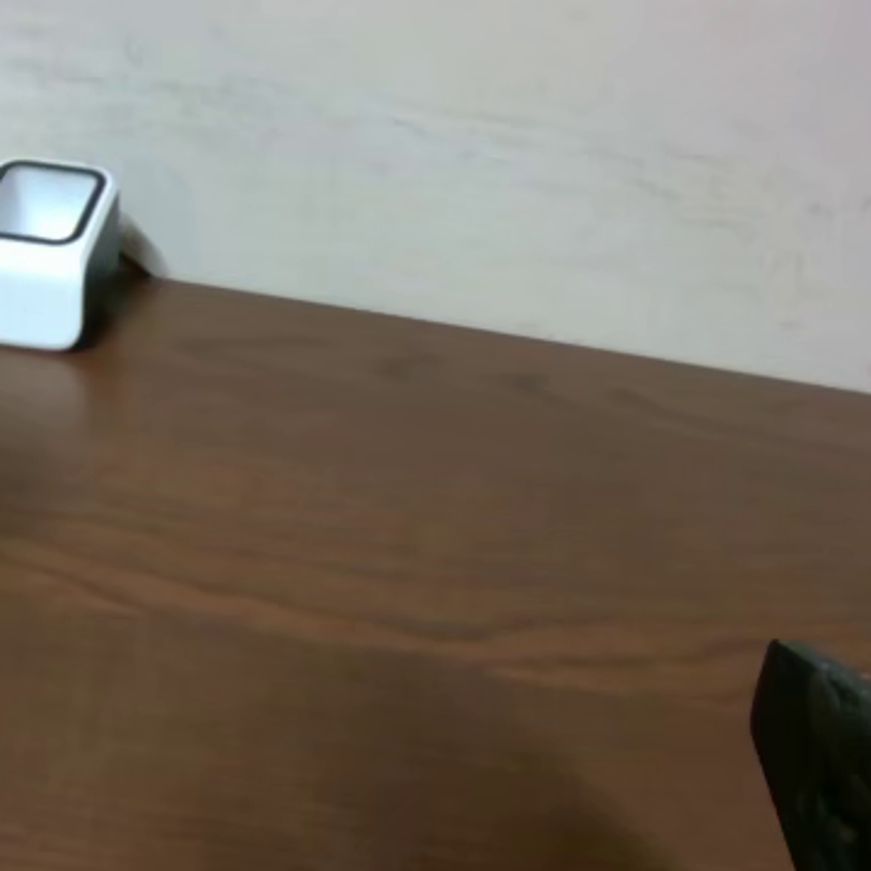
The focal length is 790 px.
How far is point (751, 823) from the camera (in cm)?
26.7
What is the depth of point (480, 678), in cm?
30.9
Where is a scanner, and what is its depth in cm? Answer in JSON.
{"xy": [30, 255], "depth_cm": 44.5}
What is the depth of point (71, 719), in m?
0.27
